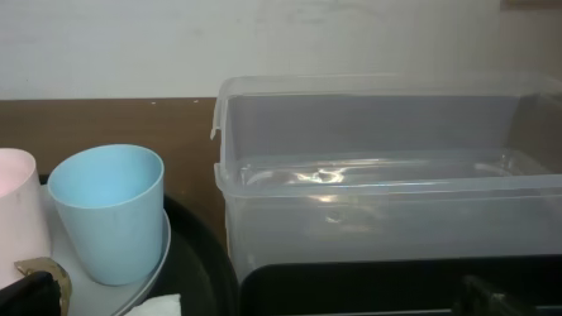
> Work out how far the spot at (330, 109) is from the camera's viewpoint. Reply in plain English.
Roughly 0.418 m from the viewpoint.
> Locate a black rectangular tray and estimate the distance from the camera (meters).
(384, 310), 0.297 m
